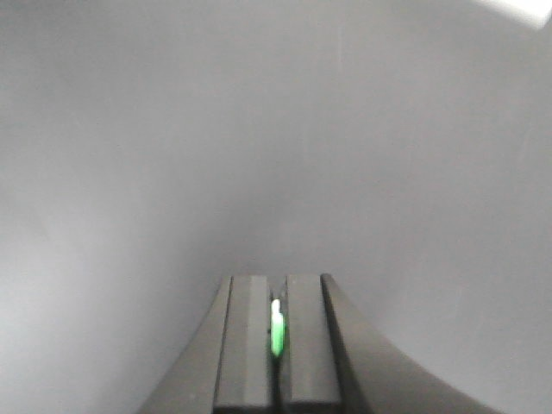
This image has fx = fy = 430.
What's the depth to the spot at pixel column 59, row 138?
The camera is 315 mm from the spot at pixel column 59, row 138.

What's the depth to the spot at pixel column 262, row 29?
The camera is 375 mm from the spot at pixel column 262, row 29.

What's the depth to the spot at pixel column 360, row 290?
The camera is 272 mm from the spot at pixel column 360, row 290.

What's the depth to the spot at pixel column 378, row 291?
The camera is 272 mm from the spot at pixel column 378, row 291.

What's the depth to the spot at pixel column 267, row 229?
The camera is 288 mm from the spot at pixel column 267, row 229.

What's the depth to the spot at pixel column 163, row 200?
The camera is 295 mm from the spot at pixel column 163, row 200.

